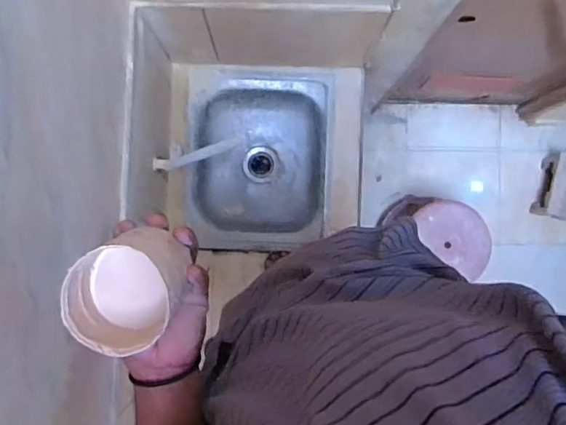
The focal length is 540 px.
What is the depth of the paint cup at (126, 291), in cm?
46.3
